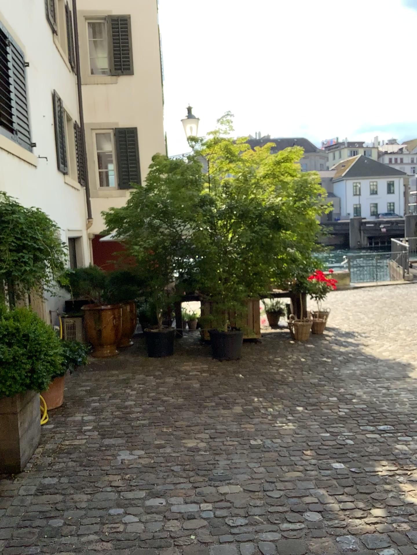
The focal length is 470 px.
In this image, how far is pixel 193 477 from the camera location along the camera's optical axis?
9.99ft

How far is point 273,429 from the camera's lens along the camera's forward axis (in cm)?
384

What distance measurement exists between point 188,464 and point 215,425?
760 mm

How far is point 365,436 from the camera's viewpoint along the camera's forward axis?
12.0 ft

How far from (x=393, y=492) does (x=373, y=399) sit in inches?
68.0

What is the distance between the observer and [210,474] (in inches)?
121

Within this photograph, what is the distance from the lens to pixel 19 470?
317 cm

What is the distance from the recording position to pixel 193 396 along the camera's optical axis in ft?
15.6

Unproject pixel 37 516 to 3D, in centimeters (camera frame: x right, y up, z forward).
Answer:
(-97, -135, 262)

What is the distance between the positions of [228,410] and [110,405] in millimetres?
1149

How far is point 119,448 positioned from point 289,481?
4.26ft

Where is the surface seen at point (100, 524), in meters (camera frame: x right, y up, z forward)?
(-0.59, -1.35, 2.53)

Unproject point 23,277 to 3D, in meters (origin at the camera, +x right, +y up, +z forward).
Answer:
(-1.61, -0.01, 4.05)

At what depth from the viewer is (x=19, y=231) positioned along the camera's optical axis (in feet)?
13.8

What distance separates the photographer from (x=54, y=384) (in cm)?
442

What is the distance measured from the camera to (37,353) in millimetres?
3260
